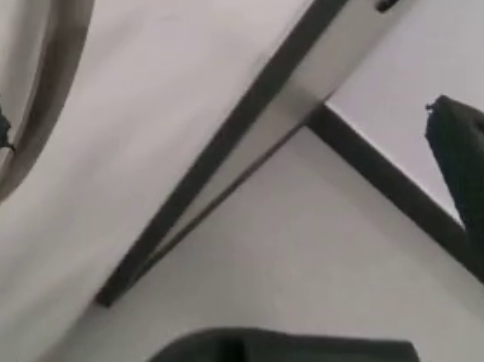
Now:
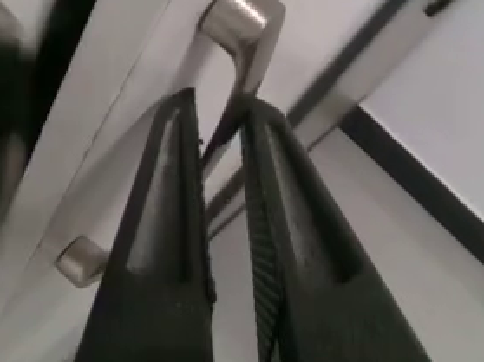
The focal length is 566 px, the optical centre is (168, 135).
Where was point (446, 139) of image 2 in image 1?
[413, 135]
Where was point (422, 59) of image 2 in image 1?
[386, 58]
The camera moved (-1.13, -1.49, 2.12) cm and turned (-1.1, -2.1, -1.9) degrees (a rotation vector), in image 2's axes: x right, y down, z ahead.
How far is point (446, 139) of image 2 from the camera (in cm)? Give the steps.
Match in image 1: (413, 135)
Lens distortion: small
Corrected for the turn = (413, 135) rotated by (1.1, 2.1, 1.9) degrees = (438, 133)
Shift in x = 438 − 446 = -8 px, too small to triangulate
Estimated depth ≈ 129.7 cm
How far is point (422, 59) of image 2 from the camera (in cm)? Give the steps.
Match in image 1: (386, 58)
Lens distortion: small
Corrected for the turn = (386, 58) rotated by (1.1, 2.1, 1.9) degrees = (413, 53)
Shift in x = 413 − 422 = -9 px, too small to triangulate
Estimated depth ≈ 125.6 cm
